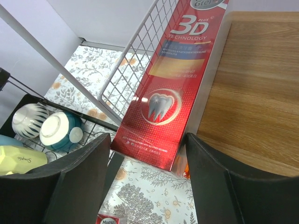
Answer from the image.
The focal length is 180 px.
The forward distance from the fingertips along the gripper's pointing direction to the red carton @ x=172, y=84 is 4.0 cm.
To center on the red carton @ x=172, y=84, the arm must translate right.
